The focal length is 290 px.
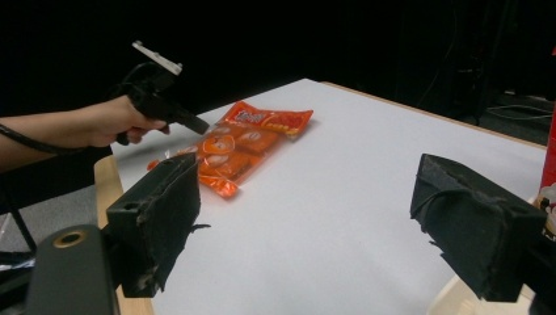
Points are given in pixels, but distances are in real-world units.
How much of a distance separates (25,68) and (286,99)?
959 mm

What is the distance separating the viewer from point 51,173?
126.5cm

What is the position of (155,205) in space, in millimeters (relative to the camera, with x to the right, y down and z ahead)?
(-29, 12, 69)

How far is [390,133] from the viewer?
47.1 cm

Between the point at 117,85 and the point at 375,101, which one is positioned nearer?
the point at 117,85

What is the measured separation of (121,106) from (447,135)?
0.514 meters

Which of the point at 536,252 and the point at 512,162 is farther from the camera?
the point at 512,162

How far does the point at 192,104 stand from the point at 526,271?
1344mm

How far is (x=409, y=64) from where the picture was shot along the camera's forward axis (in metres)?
1.489

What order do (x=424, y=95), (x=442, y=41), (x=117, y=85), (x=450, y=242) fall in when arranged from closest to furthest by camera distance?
(x=450, y=242) < (x=117, y=85) < (x=442, y=41) < (x=424, y=95)

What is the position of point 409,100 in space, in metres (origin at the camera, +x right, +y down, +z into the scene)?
(0.742, -0.317, 1.593)

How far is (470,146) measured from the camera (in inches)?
16.15

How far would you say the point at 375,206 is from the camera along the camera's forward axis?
335 mm

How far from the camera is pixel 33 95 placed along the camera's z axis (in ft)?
3.331

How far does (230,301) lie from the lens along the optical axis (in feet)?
0.847

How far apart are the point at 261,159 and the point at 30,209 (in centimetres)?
168.5

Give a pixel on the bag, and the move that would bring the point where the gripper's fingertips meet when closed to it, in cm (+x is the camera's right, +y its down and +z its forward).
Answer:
(243, 148), offset (-6.6, -2.0, 36.4)

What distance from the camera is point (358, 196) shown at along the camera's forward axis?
1.160 feet
